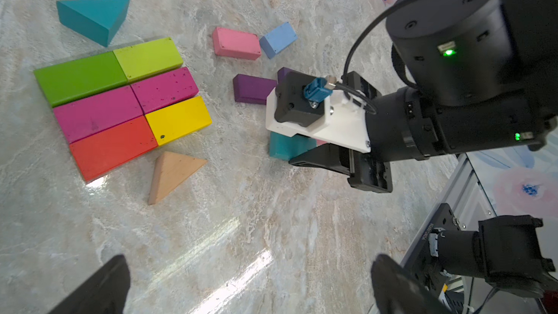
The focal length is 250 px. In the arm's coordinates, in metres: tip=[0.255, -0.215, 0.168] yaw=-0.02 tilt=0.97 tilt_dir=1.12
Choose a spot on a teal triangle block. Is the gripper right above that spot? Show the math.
Teal triangle block: pixel (94, 17)
Spot straight below the gripper: (158, 244)
Offset right in the image ≈ -0.082 m
Offset up in the image ≈ 0.168 m
Image right, in the arm's axes = (cos(yaw), sin(yaw)) = (cos(-0.02), sin(-0.02)) = (1.000, -0.020)
Image up, in the arm's axes = (-sin(yaw), cos(yaw)) = (0.020, 1.000)
Move = offset right · image right + offset up · image up = -0.082 · (1.000, -0.020) + 0.168 · (0.020, 1.000) = (-0.079, 0.170) m
Target = tip + move = (0.255, -0.215) + (-0.079, 0.170) = (0.176, -0.045) m
Length of the move = √((-0.079)² + 0.170²) = 0.187 m
Lined up (within 0.02 m)? 0.187 ≥ 0.02, so no
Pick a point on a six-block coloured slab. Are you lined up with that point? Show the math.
Six-block coloured slab: pixel (99, 112)
Spot straight below the gripper: (158, 244)
Offset right in the image ≈ -0.064 m
Offset up in the image ≈ 0.097 m
Image right, in the arm's axes = (cos(yaw), sin(yaw)) = (cos(-0.02), sin(-0.02)) = (1.000, -0.020)
Image up, in the arm's axes = (-sin(yaw), cos(yaw)) = (0.020, 1.000)
Move = offset right · image right + offset up · image up = -0.064 · (1.000, -0.020) + 0.097 · (0.020, 1.000) = (-0.062, 0.098) m
Target = tip + move = (0.255, -0.215) + (-0.062, 0.098) = (0.193, -0.117) m
Length of the move = √((-0.062)² + 0.098²) = 0.116 m
Lined up (within 0.02 m)? 0.116 ≥ 0.02, so no
